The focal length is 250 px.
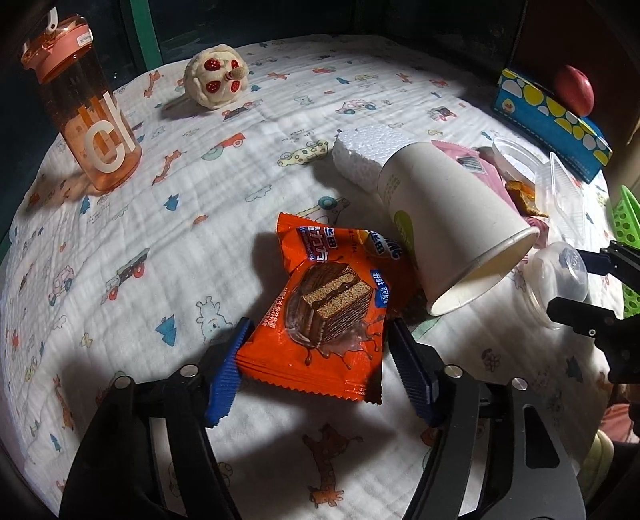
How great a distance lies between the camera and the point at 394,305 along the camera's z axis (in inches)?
4.59

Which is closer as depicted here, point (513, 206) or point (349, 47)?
point (513, 206)

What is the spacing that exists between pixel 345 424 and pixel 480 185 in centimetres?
13.4

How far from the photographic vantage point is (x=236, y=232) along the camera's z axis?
15.7cm

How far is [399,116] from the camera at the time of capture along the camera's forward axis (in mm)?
237

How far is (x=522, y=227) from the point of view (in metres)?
0.075

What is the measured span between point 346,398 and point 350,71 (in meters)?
0.429

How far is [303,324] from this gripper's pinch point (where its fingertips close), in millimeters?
33

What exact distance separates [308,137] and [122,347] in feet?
0.750

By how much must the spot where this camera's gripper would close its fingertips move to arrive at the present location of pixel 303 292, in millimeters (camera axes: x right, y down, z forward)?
(-8, -20, -22)

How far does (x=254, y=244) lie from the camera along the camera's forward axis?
0.152m

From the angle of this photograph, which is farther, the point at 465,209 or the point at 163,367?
the point at 163,367

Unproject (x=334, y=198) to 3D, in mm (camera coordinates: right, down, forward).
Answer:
(9, -42, 171)

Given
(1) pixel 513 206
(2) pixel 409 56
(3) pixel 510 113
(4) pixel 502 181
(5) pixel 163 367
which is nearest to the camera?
(5) pixel 163 367

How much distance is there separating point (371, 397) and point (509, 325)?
0.358ft

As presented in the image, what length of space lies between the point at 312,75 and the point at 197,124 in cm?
19.2

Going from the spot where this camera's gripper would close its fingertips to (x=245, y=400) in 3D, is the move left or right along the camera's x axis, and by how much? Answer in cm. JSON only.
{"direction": "left", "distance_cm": 3.9}

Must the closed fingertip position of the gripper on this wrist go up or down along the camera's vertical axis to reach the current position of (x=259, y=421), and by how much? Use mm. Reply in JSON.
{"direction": "down", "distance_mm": 47}

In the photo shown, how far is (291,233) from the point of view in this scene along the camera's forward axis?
0.413 feet

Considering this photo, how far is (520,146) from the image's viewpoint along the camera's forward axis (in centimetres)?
20.4

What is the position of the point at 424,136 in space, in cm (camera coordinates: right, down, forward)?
(10.6, -12.6, 21.8)

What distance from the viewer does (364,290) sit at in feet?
0.357

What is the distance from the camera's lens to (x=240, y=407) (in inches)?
4.13

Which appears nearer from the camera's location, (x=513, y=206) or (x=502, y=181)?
(x=513, y=206)

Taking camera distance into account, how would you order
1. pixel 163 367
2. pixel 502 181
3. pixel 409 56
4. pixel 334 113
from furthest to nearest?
1. pixel 409 56
2. pixel 334 113
3. pixel 502 181
4. pixel 163 367

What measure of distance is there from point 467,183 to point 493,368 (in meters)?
0.107

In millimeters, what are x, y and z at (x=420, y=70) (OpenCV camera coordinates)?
(192, -365, 347)
